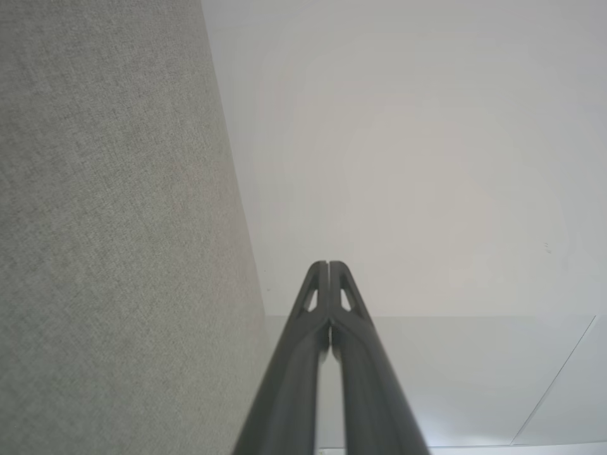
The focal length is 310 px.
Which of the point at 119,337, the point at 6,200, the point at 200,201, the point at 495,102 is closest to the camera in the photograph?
the point at 6,200

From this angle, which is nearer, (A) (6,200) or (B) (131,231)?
(A) (6,200)

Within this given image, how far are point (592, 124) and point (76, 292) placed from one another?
25.06 inches

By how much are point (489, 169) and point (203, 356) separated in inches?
19.16

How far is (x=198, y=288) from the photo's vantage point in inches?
11.79

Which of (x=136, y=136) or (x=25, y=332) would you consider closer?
(x=25, y=332)

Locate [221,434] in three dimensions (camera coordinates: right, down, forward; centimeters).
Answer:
(-9.1, 22.9, 33.6)

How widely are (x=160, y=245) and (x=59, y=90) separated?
11.3 centimetres

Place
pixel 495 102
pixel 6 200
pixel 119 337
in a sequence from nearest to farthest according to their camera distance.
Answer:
pixel 6 200 < pixel 119 337 < pixel 495 102

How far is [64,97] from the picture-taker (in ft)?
0.517

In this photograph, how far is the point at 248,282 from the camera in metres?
0.490

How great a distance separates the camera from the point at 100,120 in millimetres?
181

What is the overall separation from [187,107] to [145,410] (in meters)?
0.250

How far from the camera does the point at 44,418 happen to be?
14.1 centimetres

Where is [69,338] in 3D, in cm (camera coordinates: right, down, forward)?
(-11.4, 5.5, 15.6)

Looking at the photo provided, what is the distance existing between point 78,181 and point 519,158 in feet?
1.795

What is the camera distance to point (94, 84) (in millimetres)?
177

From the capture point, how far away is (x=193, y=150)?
30.6cm

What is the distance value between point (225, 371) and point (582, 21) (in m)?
0.649

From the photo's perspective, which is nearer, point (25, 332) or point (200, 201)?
point (25, 332)

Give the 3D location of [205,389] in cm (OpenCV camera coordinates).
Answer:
(-9.4, 15.6, 29.8)

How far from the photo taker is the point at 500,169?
473mm

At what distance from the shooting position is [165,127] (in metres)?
0.255
